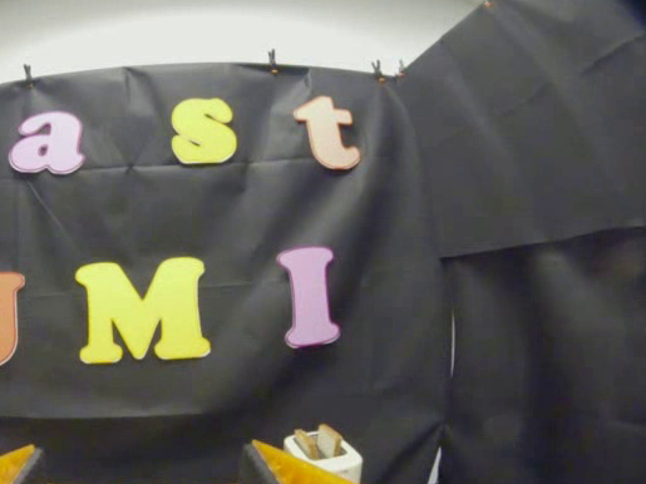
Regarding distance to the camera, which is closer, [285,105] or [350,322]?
[350,322]

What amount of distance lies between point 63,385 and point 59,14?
72.19 inches

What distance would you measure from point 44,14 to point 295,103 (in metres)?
1.30

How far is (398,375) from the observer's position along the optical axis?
1175 millimetres

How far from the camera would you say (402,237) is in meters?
1.32

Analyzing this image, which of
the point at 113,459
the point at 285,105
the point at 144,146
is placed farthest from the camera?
the point at 285,105

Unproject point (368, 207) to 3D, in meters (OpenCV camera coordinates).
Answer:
(0.150, -0.123, 1.291)

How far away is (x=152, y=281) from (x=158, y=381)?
305 millimetres

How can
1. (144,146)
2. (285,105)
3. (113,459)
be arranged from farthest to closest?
(285,105)
(144,146)
(113,459)

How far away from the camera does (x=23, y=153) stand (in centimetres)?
91.1

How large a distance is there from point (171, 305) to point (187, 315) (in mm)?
53

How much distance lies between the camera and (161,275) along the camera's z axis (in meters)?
1.00

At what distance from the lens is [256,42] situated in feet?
5.16

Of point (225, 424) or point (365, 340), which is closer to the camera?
point (225, 424)

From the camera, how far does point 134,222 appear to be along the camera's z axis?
101.0 centimetres

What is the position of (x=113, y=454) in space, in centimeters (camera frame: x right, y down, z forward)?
(-49.0, 62.8, 80.3)

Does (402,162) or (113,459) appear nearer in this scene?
(113,459)

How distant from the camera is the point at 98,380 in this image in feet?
2.79

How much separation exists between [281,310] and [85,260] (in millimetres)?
556

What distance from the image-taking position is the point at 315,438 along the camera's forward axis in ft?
2.68

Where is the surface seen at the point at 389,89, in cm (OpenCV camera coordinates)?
(33.1, -67.3, 151.9)

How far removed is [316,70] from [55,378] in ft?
4.83

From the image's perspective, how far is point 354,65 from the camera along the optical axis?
162.9 cm
